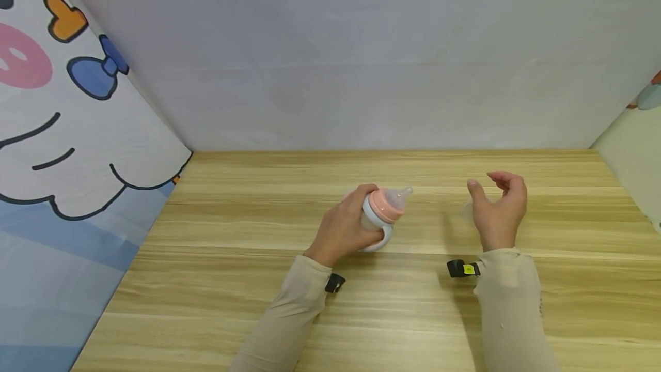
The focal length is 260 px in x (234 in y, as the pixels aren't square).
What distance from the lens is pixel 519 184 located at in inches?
16.07

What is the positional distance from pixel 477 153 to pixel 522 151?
0.103 m

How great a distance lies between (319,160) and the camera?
0.674 m

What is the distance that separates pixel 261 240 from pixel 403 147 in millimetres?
423

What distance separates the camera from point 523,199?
0.401 metres

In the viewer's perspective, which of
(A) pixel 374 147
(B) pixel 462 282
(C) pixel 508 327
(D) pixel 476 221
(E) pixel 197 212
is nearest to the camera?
(C) pixel 508 327

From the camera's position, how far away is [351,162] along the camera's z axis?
2.163 ft

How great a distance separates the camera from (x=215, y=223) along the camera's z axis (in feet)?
1.883

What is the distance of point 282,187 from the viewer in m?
0.624

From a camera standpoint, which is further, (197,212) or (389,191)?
(197,212)

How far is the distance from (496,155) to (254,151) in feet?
2.009

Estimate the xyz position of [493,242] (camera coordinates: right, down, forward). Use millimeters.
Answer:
(232, 89, 384)

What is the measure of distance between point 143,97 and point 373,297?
0.656 meters

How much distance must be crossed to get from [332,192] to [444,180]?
253 millimetres

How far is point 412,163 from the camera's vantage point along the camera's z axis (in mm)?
638

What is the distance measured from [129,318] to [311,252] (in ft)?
1.196

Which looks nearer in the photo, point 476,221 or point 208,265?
point 476,221

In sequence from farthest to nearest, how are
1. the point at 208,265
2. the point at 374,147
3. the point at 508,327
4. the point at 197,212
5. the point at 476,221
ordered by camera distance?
the point at 374,147 > the point at 197,212 > the point at 208,265 > the point at 476,221 > the point at 508,327

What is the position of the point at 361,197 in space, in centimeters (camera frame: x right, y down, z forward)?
(4.1, 1.8, 40.7)

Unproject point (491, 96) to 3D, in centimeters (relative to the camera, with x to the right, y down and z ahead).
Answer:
(32.6, -20.8, 54.8)

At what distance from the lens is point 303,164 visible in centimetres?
66.8

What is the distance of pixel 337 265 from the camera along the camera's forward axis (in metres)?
0.497

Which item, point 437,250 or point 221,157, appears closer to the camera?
point 437,250
